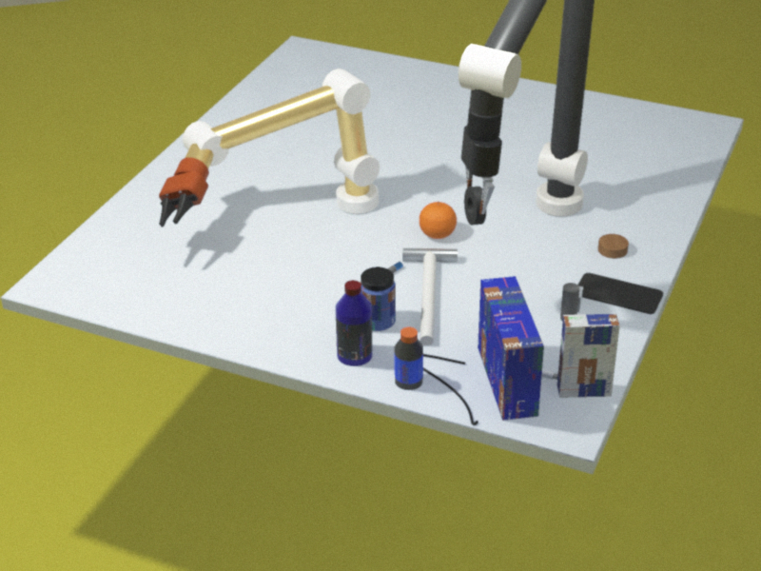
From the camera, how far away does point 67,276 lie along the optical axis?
2.641 meters

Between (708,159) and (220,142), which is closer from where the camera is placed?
(220,142)

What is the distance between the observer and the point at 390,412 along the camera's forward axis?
7.631ft

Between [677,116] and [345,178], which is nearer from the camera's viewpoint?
[345,178]

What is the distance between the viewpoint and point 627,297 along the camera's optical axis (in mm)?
2551

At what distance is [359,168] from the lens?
9.018 feet

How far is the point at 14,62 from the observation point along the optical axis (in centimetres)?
499.7

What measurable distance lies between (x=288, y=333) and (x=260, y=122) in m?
0.465

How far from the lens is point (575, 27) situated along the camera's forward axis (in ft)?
8.463

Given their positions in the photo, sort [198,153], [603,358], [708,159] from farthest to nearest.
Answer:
1. [708,159]
2. [198,153]
3. [603,358]

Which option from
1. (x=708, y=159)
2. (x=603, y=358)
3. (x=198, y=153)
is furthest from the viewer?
(x=708, y=159)

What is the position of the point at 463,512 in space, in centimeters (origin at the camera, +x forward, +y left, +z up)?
(308.4, -19.3, -52.7)

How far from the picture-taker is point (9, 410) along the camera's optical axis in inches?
133.48

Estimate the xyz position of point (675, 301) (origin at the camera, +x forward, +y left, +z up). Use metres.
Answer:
(3.739, -0.832, -0.044)

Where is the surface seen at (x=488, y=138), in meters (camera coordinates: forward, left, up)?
(2.288, -0.186, 0.253)

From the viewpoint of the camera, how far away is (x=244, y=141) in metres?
2.695

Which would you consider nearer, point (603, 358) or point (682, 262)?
point (603, 358)

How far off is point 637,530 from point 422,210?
3.045 feet

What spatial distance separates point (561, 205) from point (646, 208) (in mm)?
191

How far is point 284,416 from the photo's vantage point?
132.36 inches

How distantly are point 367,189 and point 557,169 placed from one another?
0.401 metres

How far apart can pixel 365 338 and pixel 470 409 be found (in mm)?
232

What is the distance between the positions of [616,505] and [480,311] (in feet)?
3.067
